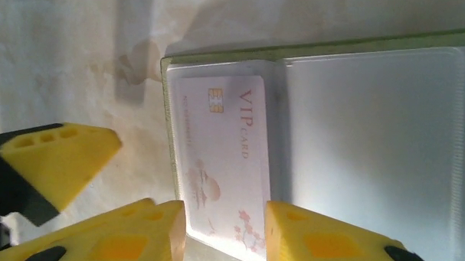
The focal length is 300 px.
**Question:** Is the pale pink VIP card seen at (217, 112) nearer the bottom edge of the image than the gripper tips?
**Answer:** nope

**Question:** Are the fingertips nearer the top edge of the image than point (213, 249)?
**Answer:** yep

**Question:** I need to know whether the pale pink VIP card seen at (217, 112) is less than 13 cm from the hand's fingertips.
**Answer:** yep

